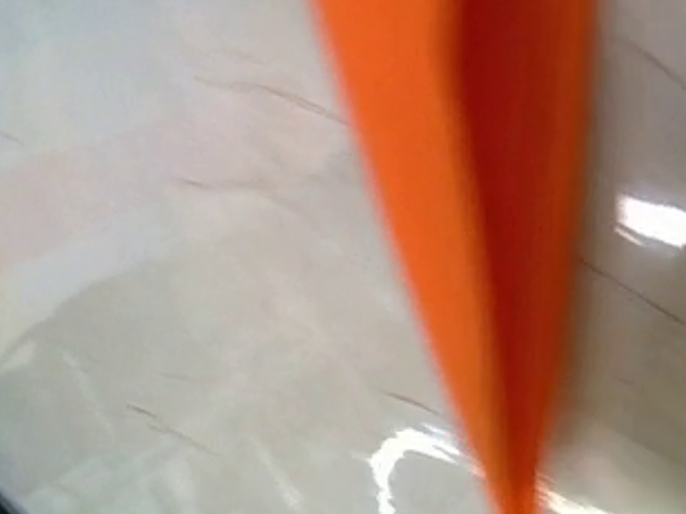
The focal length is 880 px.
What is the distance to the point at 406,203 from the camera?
108 mm

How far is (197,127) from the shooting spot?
14.1cm

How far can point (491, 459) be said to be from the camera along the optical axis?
0.113 metres

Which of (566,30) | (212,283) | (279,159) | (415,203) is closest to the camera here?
(566,30)

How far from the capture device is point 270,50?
0.119 m

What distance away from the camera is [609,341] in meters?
0.094

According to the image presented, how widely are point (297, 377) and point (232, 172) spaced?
0.117 feet

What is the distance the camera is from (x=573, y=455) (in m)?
0.105

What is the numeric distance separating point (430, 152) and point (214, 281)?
65 millimetres

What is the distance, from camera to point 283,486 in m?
0.165

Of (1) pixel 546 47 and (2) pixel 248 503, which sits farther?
(2) pixel 248 503

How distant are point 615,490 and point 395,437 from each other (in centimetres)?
3.9

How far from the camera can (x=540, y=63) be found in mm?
86

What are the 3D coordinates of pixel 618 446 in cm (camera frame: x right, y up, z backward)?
(3.1, -2.2, -9.9)

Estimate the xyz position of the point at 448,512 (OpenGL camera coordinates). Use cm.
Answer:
(1.6, -3.8, -12.9)

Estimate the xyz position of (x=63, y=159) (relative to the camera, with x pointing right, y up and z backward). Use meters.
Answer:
(-0.058, 0.021, -0.185)

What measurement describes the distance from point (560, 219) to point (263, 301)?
0.215ft

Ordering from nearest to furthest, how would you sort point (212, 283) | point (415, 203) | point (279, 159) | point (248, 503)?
point (415, 203), point (279, 159), point (212, 283), point (248, 503)

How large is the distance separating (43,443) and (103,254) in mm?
116

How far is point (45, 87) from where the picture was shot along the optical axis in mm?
178

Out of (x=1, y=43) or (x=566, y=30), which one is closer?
(x=566, y=30)

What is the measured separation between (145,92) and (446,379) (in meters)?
0.072

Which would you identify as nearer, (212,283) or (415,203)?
(415,203)
